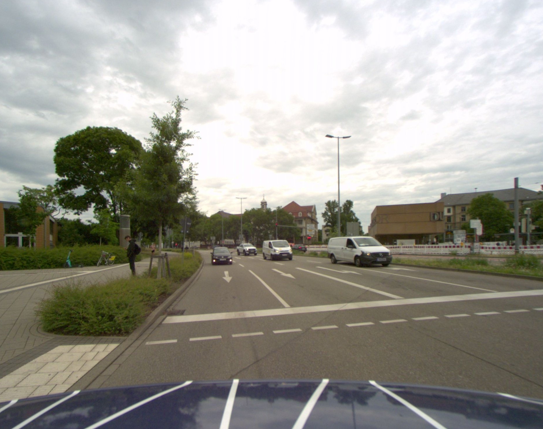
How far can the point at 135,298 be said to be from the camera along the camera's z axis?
17.9 feet

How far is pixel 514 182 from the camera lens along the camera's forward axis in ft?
91.0

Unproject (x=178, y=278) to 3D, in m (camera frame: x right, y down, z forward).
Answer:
(-3.86, 2.64, 10.33)

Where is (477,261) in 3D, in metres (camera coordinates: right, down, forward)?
(10.77, 2.62, 15.44)

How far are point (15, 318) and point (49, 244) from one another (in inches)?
1051

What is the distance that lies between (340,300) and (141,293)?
5.26m

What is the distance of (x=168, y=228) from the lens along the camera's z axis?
4462 cm

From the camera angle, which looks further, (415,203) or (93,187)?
(415,203)

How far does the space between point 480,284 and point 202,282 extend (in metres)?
10.3

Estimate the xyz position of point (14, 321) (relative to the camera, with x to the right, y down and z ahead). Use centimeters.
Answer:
(-545, 224, 472)

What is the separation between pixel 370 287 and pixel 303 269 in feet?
22.0

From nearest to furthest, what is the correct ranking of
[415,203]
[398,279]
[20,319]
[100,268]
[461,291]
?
[20,319] → [461,291] → [398,279] → [100,268] → [415,203]

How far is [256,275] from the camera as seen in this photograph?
13.5 m

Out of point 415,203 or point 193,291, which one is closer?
point 193,291

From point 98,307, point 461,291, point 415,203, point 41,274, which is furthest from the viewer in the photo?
point 415,203

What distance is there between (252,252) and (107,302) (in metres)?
34.4

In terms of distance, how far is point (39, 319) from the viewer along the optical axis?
14.7 ft

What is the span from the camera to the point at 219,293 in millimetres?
8797

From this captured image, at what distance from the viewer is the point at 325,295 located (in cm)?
807

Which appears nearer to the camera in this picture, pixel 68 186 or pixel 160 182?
pixel 160 182

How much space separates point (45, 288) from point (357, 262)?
1561cm

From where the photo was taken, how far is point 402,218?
45503mm

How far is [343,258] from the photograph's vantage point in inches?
710
